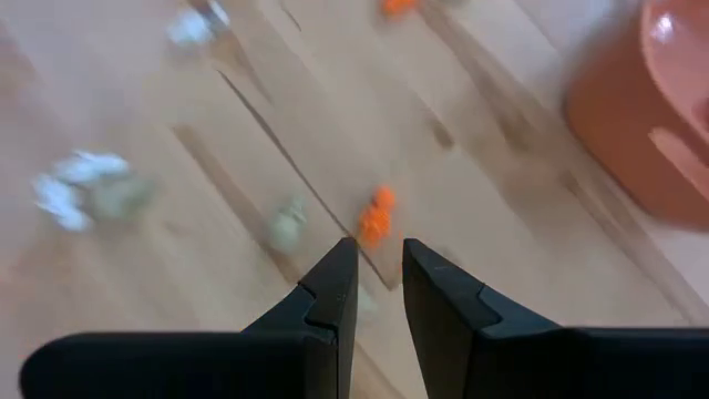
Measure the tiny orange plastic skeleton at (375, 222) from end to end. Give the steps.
Physical size ≈ 3.5 cm
Edge pixels: (372, 246), (381, 186)
Size in pixels = √((381 − 372)² + (246 − 186)²) = 61 px
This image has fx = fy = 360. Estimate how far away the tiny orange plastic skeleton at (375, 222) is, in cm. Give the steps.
Distance from the camera = focal length × physical size ÷ size in pixels = 360 × 3.5 ÷ 61 = 20.7 cm
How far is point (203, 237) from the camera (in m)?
0.209
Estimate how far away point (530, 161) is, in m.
0.216
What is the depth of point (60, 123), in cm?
21.3
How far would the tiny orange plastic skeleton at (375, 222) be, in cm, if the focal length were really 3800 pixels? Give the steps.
Distance from the camera = focal length × physical size ÷ size in pixels = 3800 × 3.5 ÷ 61 = 218.0 cm
